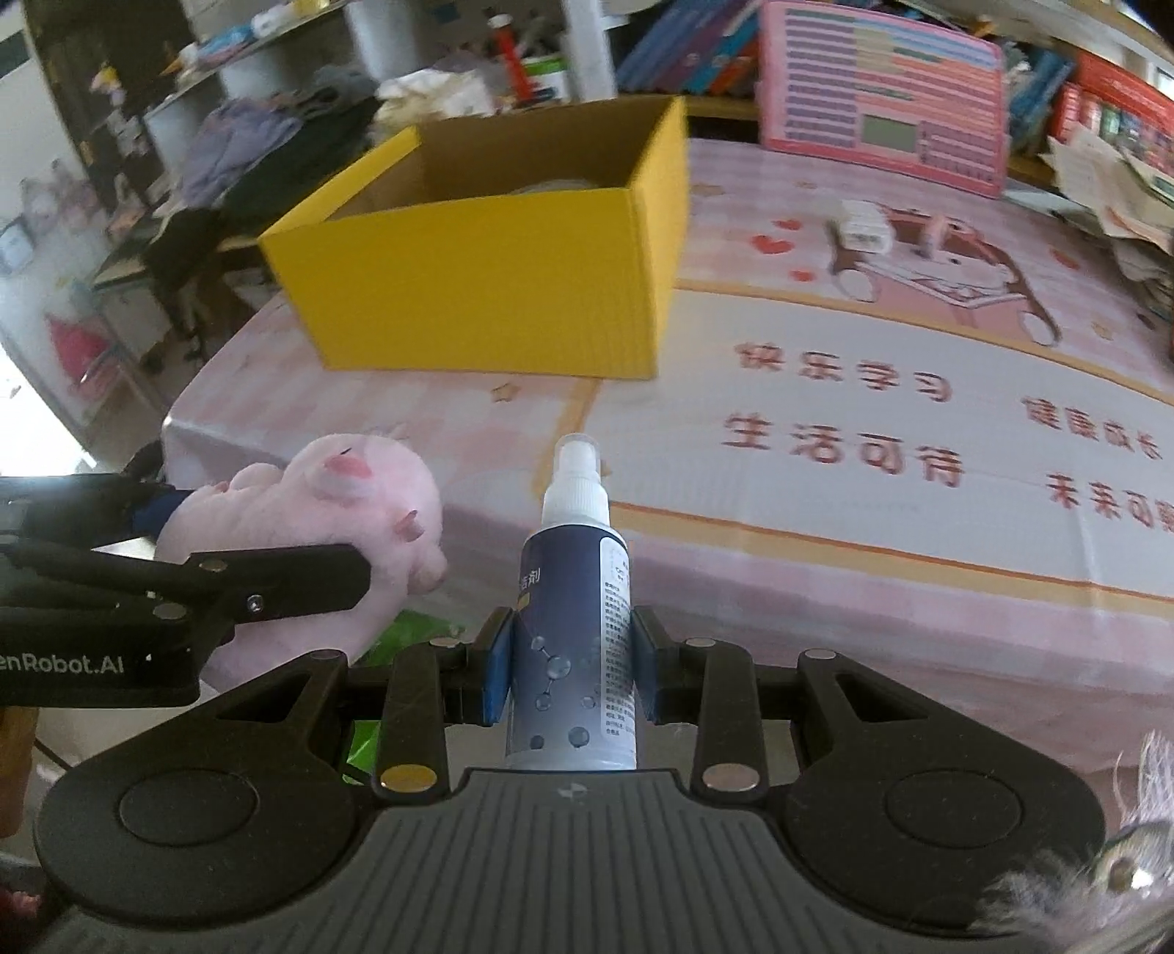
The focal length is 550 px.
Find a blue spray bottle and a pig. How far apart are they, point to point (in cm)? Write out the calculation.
Blue spray bottle: pixel (579, 632), depth ~ 12.4 cm
Pig: pixel (329, 514), depth ~ 14.0 cm
Gap across the image ~ 7.3 cm
Depth gap = 14.0 - 12.4 = 1.6 cm
Distance = sqrt(gap across the image**2 + depth gap**2) = sqrt(7.3**2 + 1.6**2) = 7.5 cm
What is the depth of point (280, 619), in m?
0.13
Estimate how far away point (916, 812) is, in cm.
4.3
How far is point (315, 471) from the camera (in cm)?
14.3
